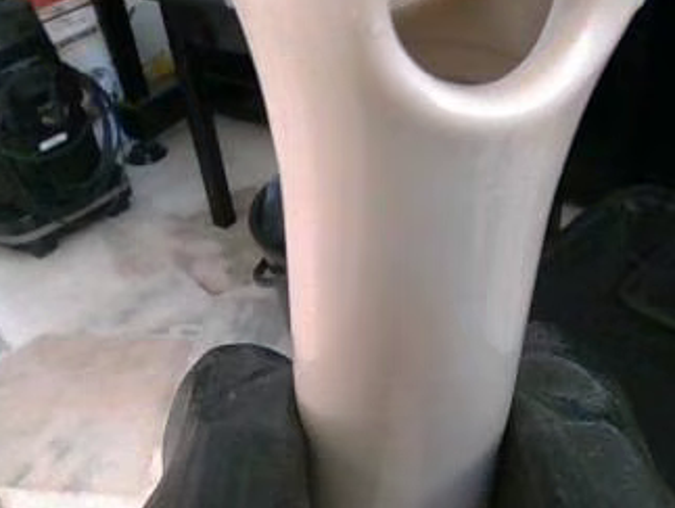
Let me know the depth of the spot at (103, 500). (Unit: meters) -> Roughly 1.068 m.
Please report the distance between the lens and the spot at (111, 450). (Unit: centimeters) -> Roughly 113.5 cm.
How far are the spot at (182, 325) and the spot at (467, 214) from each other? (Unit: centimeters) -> Roughly 129.9 cm.
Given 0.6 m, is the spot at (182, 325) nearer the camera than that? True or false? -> False.
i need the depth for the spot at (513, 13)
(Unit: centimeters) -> Roughly 6.7 cm.
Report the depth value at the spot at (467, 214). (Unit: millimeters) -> Roughly 65 mm.
